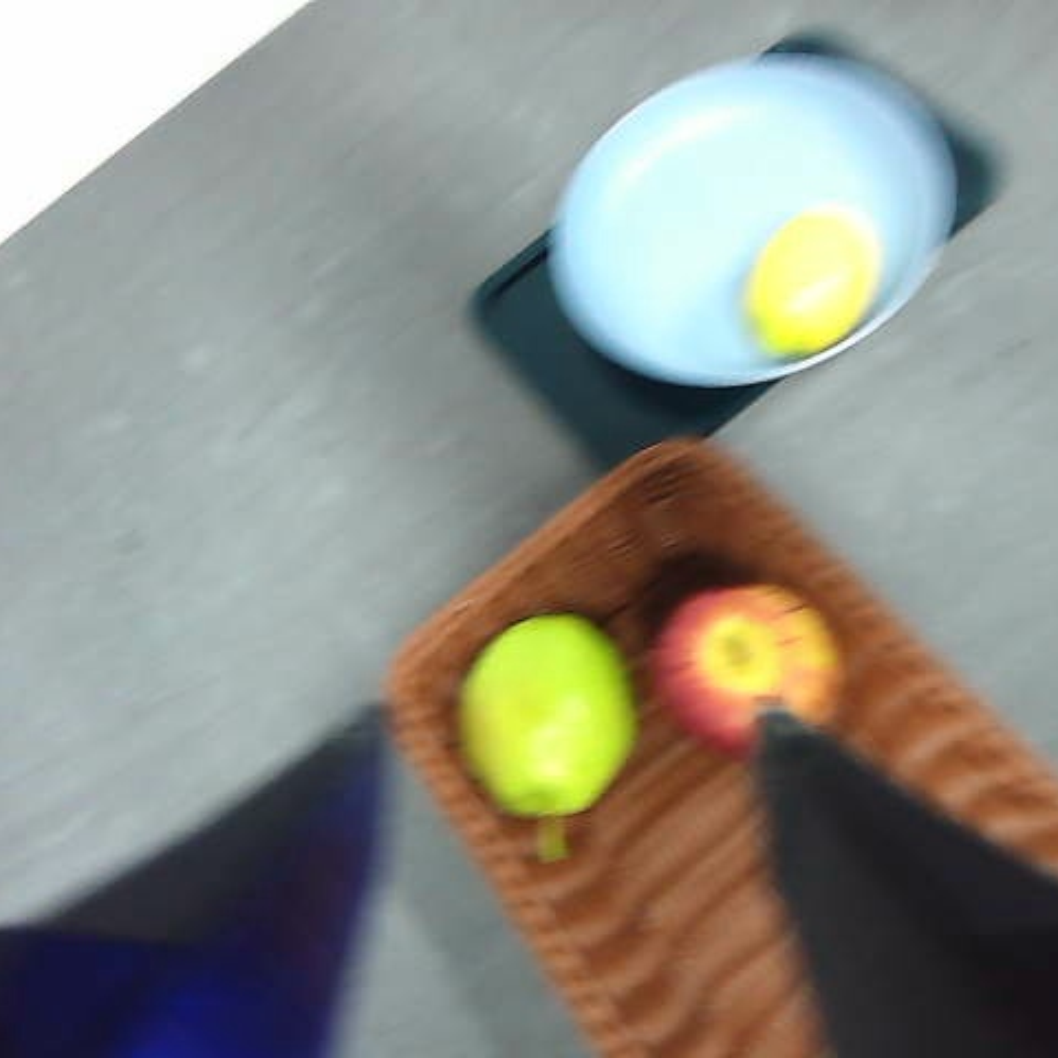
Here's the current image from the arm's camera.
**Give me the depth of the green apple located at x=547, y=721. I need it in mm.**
411 mm

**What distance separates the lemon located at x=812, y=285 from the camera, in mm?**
483 mm

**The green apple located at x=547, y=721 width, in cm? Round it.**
8 cm

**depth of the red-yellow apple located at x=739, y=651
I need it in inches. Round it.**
16 in

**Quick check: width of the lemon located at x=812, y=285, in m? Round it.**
0.08 m

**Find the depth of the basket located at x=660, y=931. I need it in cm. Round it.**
44 cm

